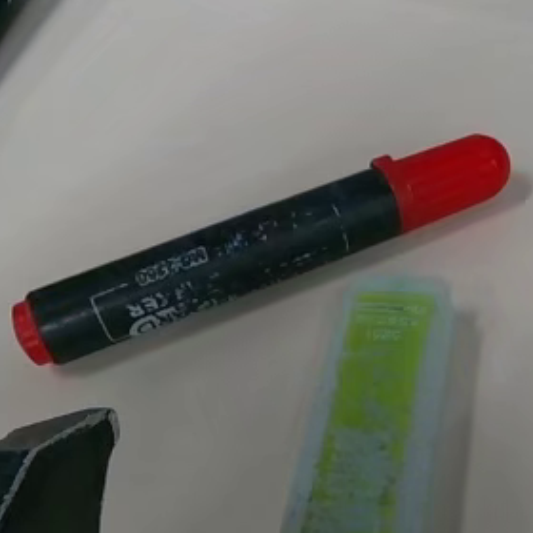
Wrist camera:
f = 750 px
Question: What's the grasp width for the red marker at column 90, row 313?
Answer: 0.019 metres.

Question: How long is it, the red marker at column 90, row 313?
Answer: 0.126 metres.

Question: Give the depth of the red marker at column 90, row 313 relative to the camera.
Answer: 0.173 metres.

